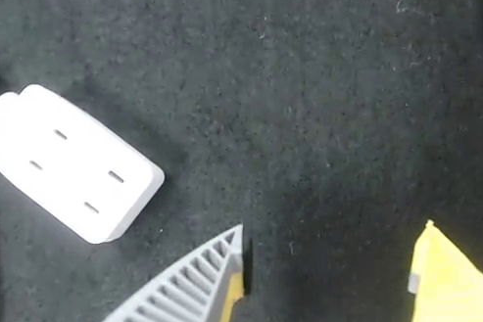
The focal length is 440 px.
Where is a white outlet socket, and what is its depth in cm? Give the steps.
Location: (70, 176)
Edge pixels: (33, 201), (96, 119)
Apparent span = √((96 - 33)² + (201 - 119)²) = 103 px
Real span ≈ 3.1 cm
Depth = focal length × real span / apparent span = 440 × 3.1 / 103 = 13.2 cm
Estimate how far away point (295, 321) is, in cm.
15.3
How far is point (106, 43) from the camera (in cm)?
16.2
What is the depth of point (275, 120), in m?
0.16
